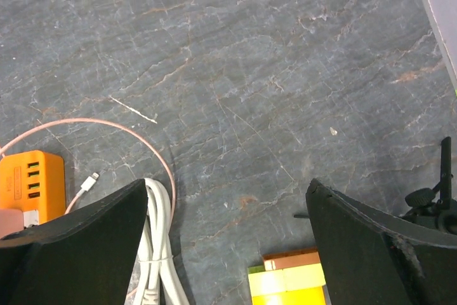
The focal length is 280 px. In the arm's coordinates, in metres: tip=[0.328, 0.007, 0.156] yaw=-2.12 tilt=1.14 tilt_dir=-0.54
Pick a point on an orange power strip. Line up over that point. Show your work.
Orange power strip: pixel (32, 169)
Spot straight below the gripper: (233, 204)
Gap right in the image ≈ -0.204 m
Gap up in the image ≈ 0.032 m
Image right, in the arm's axes = (cos(yaw), sin(yaw)) = (cos(-2.12), sin(-2.12)) = (-0.522, -0.853)
Image up, in the arm's axes = (-sin(yaw), cos(yaw)) = (0.853, -0.522)
Move = gap right × image right + gap up × image up = -0.204 × (-0.522, -0.853) + 0.032 × (0.853, -0.522) = (0.134, 0.157) m
Target = tip + move = (0.328, 0.007) + (0.134, 0.157) = (0.462, 0.164) m
Distance to move = √(0.134² + 0.157²) = 0.206 m
Lined up to begin with (within 0.02 m)? 0.206 ≥ 0.02, so no
